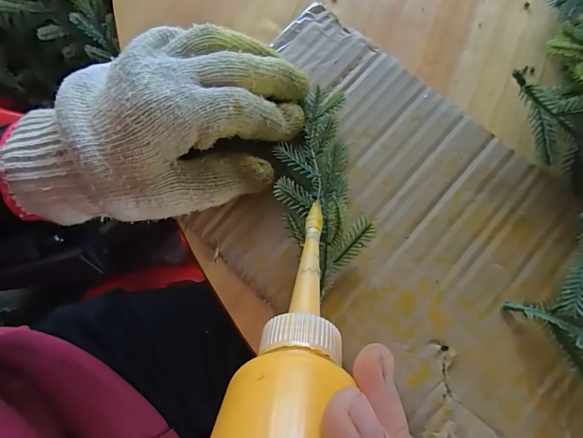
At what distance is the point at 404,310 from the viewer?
0.21 meters

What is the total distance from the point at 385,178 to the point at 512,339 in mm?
115

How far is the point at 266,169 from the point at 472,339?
149 mm

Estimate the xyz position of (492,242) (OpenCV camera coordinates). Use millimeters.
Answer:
(118, 14, 221)

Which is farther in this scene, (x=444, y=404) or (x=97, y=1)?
(x=97, y=1)

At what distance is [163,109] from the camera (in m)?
0.18

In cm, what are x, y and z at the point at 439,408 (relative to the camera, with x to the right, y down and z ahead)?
(7.9, 10.0, 19.9)

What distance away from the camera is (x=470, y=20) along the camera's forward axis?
0.26 meters

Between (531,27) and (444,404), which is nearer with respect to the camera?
(444,404)

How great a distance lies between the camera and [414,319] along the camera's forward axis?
21.3 centimetres

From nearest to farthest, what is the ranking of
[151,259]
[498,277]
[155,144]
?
1. [155,144]
2. [498,277]
3. [151,259]

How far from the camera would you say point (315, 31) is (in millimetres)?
256

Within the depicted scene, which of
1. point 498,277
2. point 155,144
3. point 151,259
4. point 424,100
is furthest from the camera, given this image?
point 151,259

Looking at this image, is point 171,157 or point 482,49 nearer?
point 171,157

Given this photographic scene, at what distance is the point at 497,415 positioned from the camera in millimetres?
200

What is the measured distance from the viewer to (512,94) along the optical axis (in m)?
0.25

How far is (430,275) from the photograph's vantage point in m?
0.22

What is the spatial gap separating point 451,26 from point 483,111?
0.07 metres

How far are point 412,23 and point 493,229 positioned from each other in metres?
0.15

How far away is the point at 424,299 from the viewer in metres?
0.21

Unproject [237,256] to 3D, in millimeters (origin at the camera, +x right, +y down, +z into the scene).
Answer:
(-32, 22, 224)

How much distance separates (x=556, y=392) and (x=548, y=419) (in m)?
0.01

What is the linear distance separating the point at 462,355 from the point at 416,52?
0.20 metres
